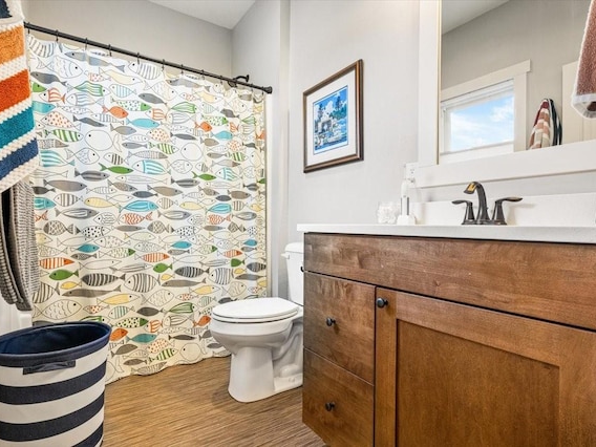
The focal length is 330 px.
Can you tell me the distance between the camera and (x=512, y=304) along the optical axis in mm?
691

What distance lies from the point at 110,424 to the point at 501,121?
6.64 ft

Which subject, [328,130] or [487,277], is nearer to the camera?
[487,277]

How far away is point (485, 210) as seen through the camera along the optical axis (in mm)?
1072

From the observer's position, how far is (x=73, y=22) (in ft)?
7.43

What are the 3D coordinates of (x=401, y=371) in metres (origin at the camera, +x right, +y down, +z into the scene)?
(0.28, 0.41, 0.91)

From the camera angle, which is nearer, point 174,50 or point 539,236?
point 539,236

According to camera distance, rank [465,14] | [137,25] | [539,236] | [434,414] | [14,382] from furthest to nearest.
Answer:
1. [137,25]
2. [465,14]
3. [14,382]
4. [434,414]
5. [539,236]

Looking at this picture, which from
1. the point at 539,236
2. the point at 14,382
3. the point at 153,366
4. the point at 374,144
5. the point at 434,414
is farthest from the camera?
the point at 153,366

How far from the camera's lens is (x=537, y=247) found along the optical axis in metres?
0.66

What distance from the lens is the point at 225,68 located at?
2.90m

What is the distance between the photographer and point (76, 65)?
70.3 inches

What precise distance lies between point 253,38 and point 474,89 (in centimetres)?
192

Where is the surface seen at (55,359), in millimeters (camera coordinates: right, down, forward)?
(-766, 429, 1040)

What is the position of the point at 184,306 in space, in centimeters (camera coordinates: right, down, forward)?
(-72, 53, 210)

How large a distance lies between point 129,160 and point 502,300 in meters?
1.95

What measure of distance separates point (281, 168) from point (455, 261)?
1.66 meters

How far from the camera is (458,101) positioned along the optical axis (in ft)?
4.28

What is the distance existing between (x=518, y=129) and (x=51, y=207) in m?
2.13

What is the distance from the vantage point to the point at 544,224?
1.02 meters

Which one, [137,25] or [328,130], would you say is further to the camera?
[137,25]

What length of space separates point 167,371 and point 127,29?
2.43 m

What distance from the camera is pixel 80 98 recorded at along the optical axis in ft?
5.90
